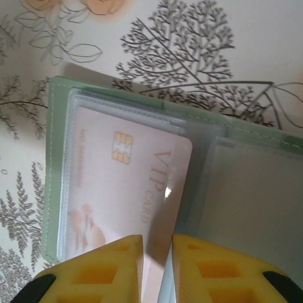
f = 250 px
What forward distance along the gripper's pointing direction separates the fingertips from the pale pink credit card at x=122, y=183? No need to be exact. Around 2cm to go.
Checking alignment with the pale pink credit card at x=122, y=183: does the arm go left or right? I'd say left.
